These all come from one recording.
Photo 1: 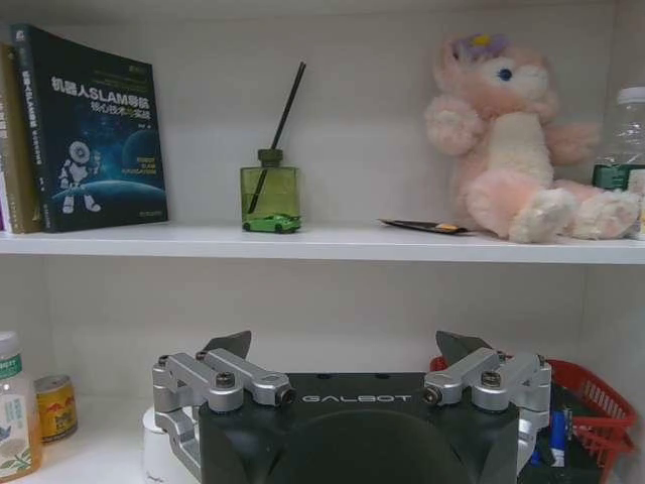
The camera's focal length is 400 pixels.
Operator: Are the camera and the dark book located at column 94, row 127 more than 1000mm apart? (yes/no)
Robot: No.
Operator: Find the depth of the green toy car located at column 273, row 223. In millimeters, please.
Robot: 498
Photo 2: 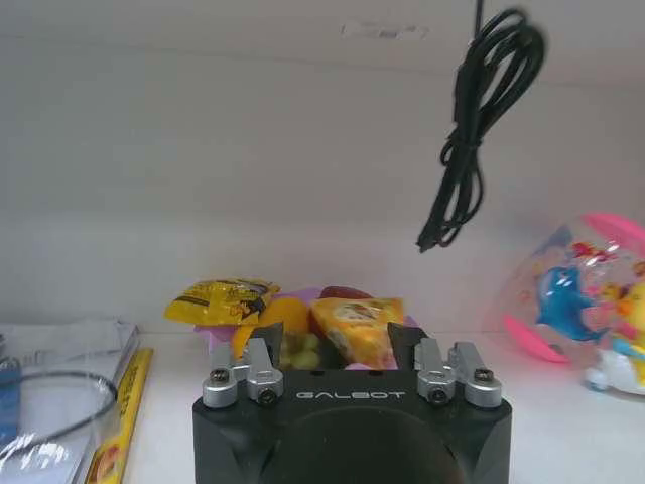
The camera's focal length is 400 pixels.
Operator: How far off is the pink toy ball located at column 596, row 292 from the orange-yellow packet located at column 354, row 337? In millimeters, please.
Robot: 265
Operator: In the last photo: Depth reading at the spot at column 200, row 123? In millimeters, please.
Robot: 438
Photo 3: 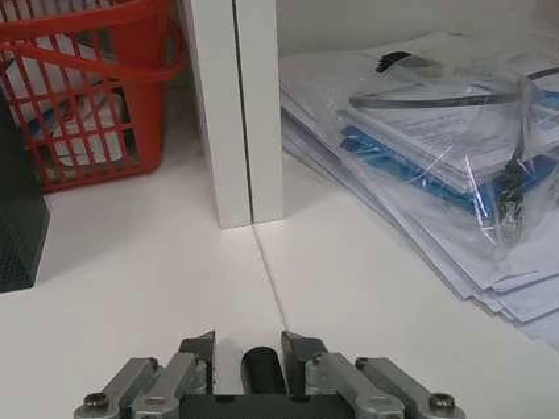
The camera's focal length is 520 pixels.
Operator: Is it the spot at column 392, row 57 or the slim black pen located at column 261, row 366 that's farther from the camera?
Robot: spot at column 392, row 57
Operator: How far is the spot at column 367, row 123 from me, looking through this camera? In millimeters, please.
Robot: 315
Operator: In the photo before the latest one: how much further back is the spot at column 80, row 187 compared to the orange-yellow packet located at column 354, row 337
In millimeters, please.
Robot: 112
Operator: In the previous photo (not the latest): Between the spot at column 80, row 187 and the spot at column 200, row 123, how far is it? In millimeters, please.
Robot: 152
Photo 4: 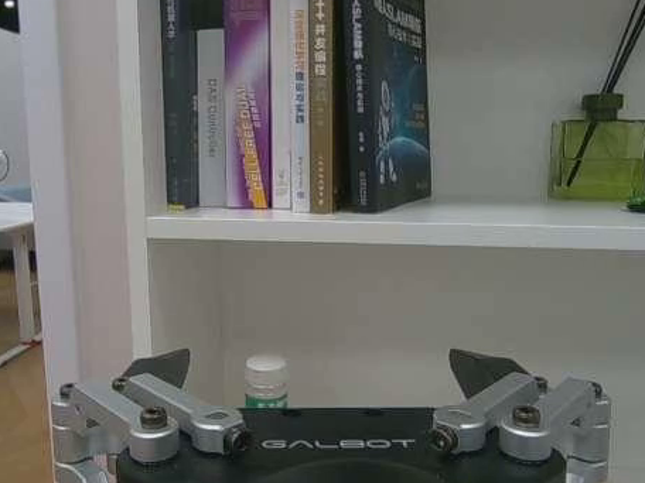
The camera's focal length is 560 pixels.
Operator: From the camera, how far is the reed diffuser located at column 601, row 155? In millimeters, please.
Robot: 617
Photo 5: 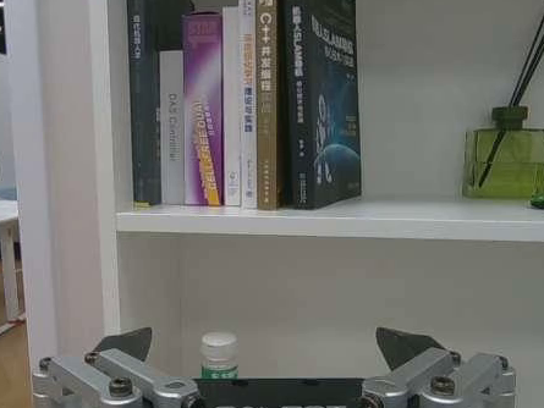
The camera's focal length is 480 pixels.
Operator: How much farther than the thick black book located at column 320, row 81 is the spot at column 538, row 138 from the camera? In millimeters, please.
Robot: 88
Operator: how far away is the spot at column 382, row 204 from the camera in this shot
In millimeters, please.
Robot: 567
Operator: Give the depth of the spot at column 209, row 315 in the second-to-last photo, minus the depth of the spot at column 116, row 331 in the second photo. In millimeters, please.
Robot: 235
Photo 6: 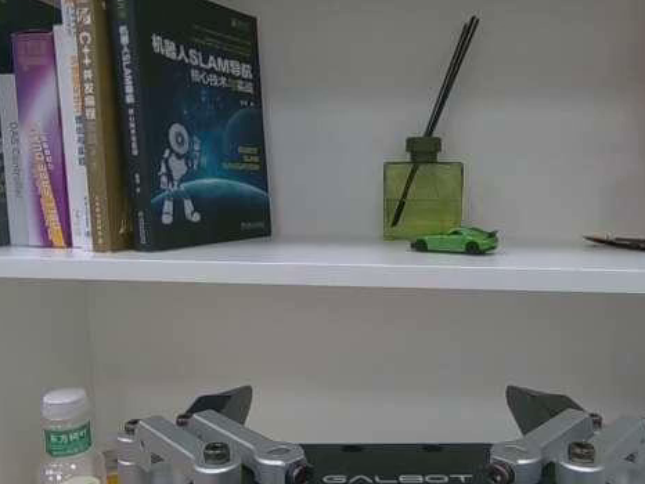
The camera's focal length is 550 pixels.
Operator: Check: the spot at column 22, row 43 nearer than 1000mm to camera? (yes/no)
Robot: Yes.
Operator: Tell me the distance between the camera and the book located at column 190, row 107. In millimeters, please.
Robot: 559
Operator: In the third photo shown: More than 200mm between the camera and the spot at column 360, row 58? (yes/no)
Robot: Yes.
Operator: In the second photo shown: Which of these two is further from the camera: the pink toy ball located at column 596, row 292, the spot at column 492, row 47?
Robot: pink toy ball located at column 596, row 292
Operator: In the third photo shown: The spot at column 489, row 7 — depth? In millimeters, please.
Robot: 519
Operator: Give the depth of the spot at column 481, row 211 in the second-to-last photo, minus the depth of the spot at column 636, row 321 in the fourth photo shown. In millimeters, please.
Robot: -185
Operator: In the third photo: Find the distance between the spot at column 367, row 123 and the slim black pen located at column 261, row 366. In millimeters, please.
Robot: 171
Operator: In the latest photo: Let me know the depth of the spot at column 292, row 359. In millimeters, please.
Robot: 698
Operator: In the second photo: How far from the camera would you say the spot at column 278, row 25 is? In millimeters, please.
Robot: 331
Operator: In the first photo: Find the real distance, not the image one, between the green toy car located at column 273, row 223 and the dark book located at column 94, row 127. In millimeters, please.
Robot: 304
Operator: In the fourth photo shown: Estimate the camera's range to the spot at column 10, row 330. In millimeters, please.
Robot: 3272
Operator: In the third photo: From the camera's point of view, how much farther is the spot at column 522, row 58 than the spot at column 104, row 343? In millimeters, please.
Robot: 190
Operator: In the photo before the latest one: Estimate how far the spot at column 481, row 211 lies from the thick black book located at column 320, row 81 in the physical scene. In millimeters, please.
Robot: 214
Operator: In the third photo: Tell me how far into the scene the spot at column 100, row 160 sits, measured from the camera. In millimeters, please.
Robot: 333
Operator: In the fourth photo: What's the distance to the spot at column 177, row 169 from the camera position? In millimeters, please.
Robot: 513
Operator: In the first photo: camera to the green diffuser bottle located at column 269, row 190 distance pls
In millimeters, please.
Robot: 625
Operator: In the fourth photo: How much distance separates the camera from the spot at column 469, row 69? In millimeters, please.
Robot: 646
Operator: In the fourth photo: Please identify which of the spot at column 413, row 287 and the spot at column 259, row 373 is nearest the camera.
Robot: spot at column 259, row 373
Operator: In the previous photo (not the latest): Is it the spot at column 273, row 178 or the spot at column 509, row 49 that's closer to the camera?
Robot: spot at column 273, row 178
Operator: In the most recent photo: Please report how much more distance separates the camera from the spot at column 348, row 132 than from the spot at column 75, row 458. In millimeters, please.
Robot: 129
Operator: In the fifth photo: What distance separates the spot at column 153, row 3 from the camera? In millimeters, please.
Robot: 506
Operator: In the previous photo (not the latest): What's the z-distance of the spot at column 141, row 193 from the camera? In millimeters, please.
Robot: 516
